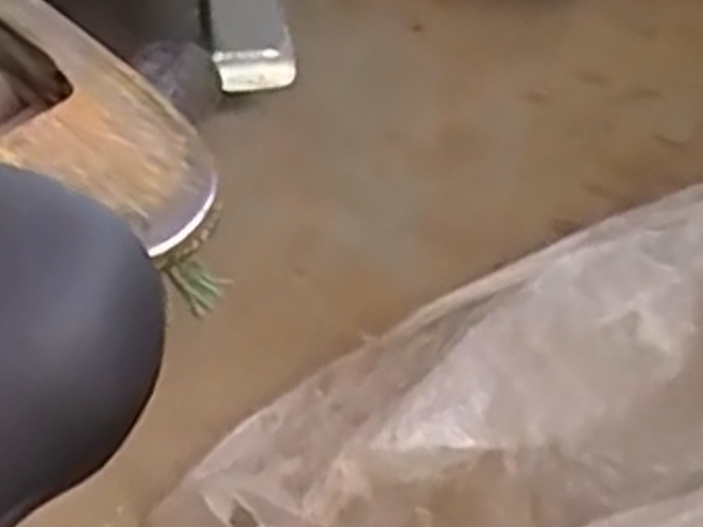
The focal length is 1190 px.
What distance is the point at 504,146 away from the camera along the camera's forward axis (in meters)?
0.91

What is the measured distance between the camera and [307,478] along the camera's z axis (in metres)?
0.69

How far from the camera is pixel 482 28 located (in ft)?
3.38

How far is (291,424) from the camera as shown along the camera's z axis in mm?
760

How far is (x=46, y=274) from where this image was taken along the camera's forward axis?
0.46m

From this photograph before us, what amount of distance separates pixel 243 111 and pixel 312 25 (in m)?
0.12

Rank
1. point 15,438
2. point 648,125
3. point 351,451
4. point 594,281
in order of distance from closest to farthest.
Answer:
point 15,438, point 351,451, point 594,281, point 648,125

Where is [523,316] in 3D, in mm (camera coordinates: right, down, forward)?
(106, 32, 737)

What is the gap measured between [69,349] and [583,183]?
509 millimetres

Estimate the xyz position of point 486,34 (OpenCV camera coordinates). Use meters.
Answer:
(0.117, -0.199, 1.024)

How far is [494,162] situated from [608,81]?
0.459 feet

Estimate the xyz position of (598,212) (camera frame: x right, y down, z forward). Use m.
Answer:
(0.179, -0.037, 0.866)

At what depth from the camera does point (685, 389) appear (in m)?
0.75

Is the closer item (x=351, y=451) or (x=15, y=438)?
(x=15, y=438)

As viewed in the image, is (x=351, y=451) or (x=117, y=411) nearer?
(x=117, y=411)

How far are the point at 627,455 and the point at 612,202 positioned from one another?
0.749ft

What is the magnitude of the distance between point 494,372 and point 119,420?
304 millimetres

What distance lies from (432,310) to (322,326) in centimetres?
7.7

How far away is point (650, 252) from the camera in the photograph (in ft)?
2.58

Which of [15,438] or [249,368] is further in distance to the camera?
[249,368]

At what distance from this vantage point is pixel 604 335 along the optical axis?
75.4cm

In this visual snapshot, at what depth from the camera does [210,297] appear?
82.4 centimetres

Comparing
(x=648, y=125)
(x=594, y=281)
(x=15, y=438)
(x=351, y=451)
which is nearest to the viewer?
(x=15, y=438)
